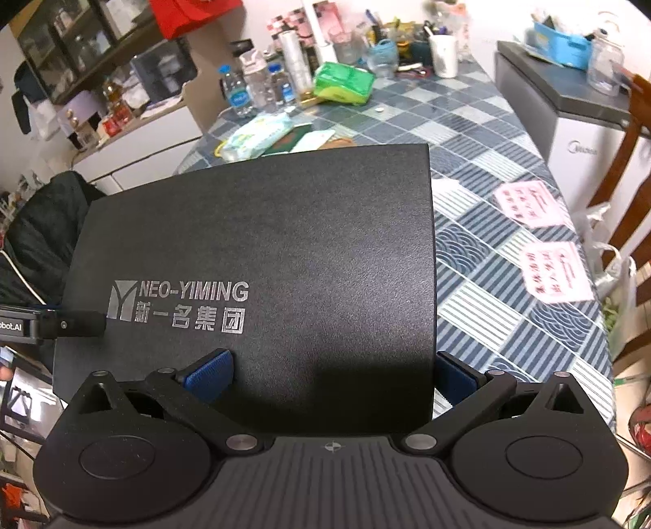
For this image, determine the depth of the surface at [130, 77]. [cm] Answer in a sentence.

The camera is separated from the surface at [130, 77] by 96cm.

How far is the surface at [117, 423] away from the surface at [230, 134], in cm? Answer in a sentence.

A string stretched from the surface at [117, 423] to the surface at [230, 134] would measure 86cm.

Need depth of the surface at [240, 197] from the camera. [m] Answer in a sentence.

From the viewpoint of this photo, the surface at [240, 197] is 0.17m away.

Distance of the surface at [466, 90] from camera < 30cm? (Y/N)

N

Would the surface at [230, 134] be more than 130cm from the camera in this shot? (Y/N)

N

